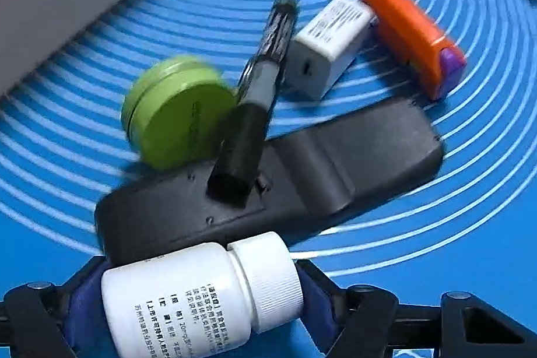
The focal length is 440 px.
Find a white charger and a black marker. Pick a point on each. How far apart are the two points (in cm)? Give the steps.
White charger: at (327, 44), depth ≈ 19.3 cm
Black marker: at (258, 101), depth ≈ 18.1 cm
Offset across the image ≈ 4.6 cm
Depth offset = 19.3 - 18.1 = 1.2 cm
Distance = sqrt(offset across the image^2 + depth offset^2) = sqrt(4.6^2 + 1.2^2) = 4.8 cm
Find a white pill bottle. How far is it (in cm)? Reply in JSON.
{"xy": [200, 301], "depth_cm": 11.4}
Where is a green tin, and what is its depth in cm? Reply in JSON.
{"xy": [176, 119], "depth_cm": 17.2}
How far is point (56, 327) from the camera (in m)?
0.077
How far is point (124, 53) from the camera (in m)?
0.235
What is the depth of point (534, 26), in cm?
25.6
